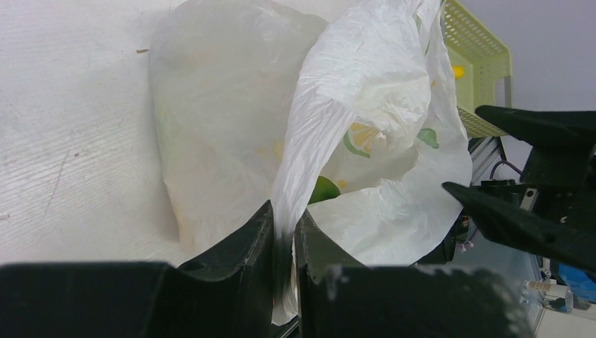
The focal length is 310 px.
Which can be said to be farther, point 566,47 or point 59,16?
point 566,47

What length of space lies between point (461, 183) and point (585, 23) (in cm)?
62.5

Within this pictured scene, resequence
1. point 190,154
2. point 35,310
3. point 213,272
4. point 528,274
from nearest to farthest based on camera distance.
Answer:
point 35,310 < point 213,272 < point 190,154 < point 528,274

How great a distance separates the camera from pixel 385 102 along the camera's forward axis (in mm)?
179

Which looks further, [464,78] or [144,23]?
[464,78]

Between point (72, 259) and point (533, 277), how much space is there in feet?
3.67

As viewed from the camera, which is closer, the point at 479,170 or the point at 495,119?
the point at 495,119

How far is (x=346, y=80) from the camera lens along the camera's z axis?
0.15m

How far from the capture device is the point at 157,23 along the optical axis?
330mm

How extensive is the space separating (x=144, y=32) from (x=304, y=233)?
322mm

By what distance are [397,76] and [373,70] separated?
2.1 centimetres

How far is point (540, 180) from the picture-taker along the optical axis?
27.2cm

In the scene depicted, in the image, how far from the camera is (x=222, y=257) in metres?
0.08

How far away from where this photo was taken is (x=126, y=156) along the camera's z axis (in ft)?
0.99

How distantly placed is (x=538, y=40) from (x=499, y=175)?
33.0 cm

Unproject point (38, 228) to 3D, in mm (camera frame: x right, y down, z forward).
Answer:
(-220, 50, 256)

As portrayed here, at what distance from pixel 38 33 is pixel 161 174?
0.528ft

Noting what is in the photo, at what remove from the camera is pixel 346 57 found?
158 millimetres

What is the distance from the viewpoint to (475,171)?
73.4 cm

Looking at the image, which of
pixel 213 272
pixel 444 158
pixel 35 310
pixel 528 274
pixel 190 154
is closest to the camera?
pixel 35 310

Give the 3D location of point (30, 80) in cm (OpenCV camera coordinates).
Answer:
(-23.1, -7.6, 26.3)

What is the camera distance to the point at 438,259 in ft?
1.97

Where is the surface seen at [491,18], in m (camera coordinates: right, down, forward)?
(0.450, -0.350, 0.717)
